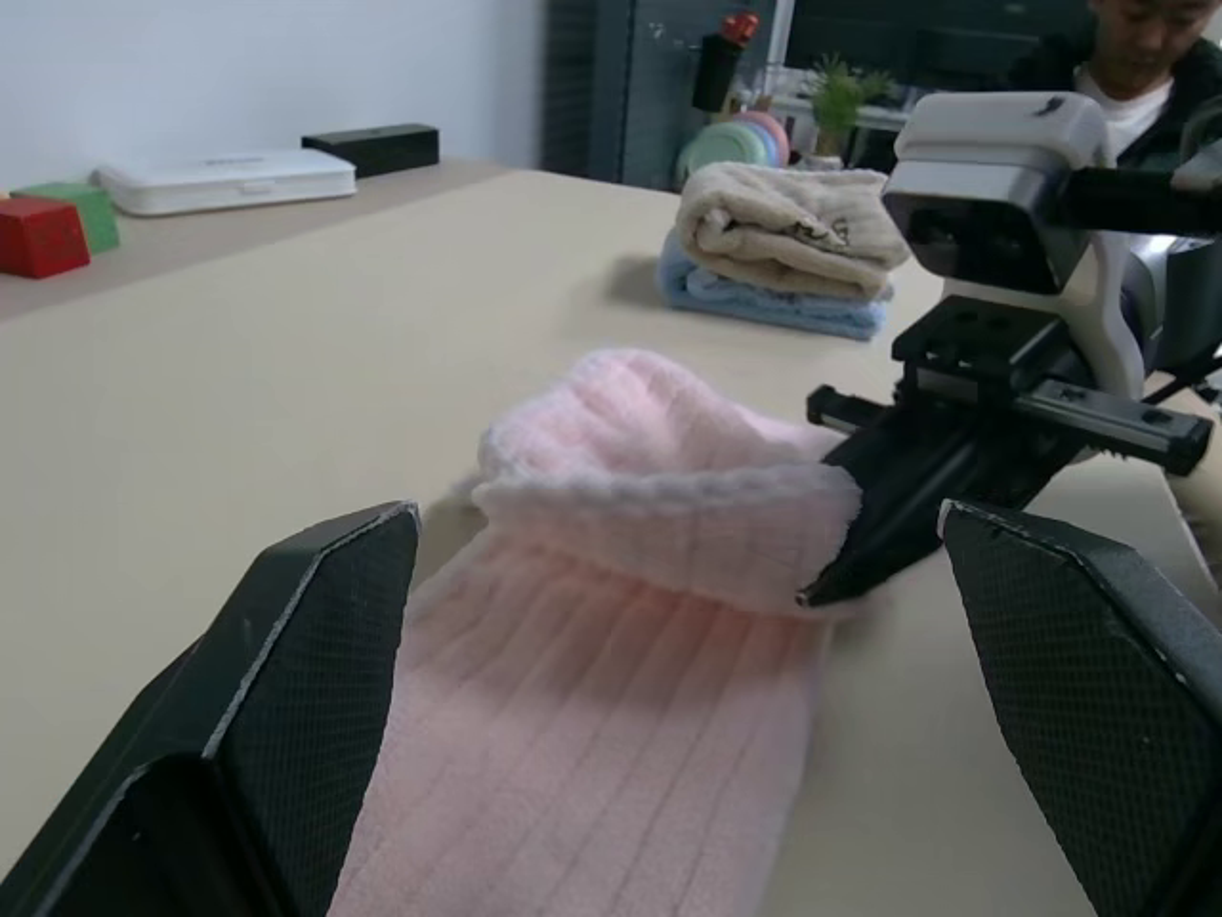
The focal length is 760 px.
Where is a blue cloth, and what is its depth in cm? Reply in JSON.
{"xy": [690, 287], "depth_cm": 50.6}
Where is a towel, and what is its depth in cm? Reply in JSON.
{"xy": [596, 740], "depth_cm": 19.3}
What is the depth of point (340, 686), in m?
0.076
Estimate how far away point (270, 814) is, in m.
0.062
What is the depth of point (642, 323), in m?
0.485
